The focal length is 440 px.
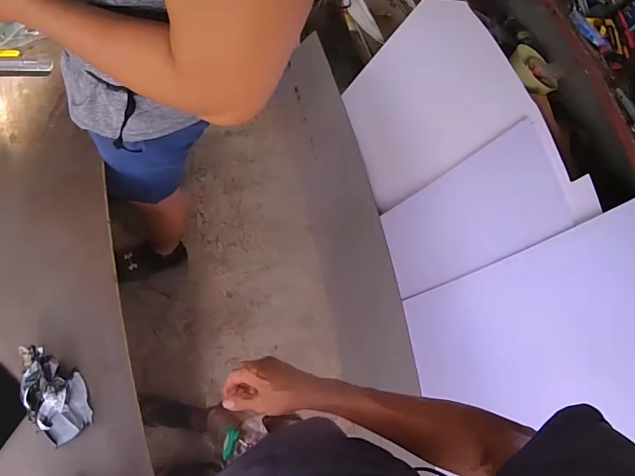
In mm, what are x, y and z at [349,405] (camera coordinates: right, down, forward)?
(39, 183, 465)

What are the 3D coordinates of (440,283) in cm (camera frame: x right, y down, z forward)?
(35.3, 12.2, 122.1)

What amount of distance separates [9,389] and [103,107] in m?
0.43

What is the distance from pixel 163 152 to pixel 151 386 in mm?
879

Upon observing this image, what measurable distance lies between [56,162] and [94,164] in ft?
0.23

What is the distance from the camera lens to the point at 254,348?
1429 mm

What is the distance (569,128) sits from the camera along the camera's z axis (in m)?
1.11

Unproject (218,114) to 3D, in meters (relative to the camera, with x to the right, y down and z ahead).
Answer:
(-0.088, -0.115, 0.387)

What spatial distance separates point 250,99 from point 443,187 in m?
0.90

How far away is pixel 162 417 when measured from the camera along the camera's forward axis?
1143mm

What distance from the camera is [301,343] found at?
1.48m

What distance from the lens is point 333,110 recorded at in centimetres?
156.8

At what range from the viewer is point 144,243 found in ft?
4.44

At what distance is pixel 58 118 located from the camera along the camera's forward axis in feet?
2.21

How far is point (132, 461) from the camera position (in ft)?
1.72

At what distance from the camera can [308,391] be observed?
0.48 m
